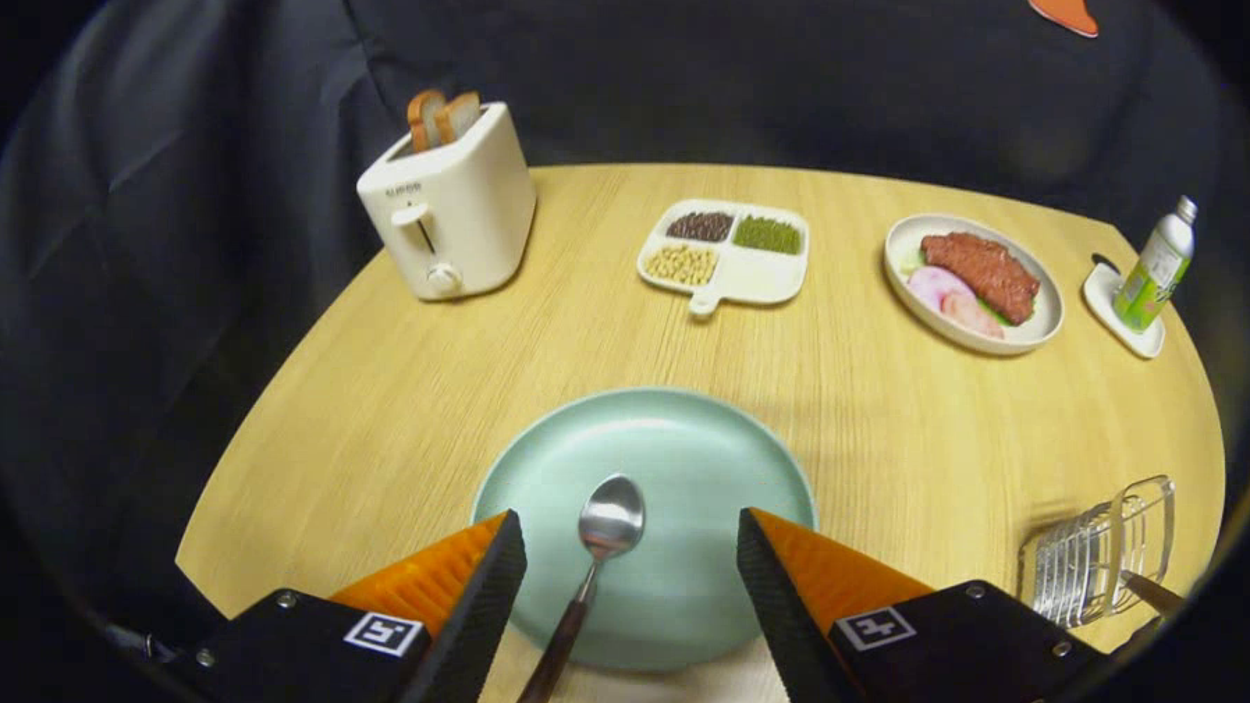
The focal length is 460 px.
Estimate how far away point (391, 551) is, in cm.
26.7
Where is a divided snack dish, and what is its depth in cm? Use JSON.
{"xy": [759, 273], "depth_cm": 43.0}
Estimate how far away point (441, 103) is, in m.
0.378
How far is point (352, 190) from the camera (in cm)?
76.4
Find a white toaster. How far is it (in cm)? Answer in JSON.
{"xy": [448, 196], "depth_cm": 36.9}
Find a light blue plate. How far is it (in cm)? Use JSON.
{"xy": [709, 465], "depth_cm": 29.3}
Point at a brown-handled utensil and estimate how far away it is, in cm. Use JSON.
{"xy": [610, 524], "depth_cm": 26.2}
